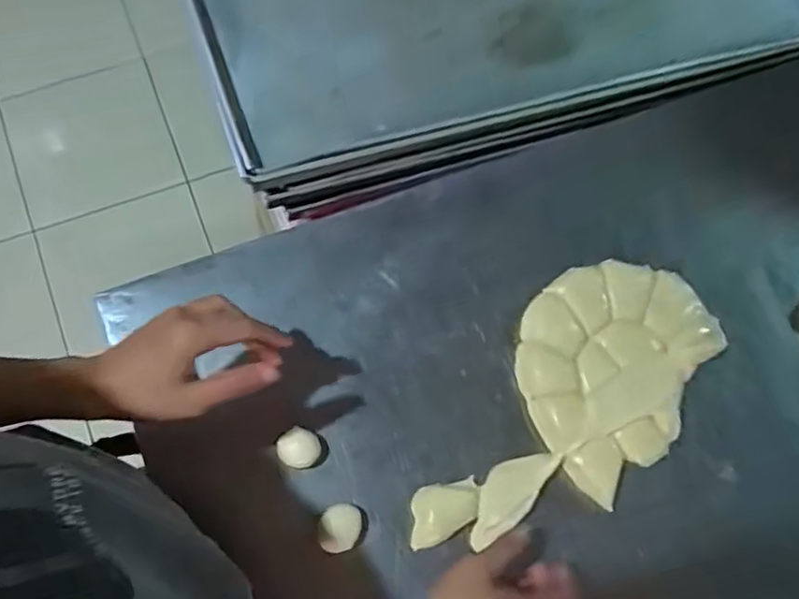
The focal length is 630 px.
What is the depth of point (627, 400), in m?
0.571
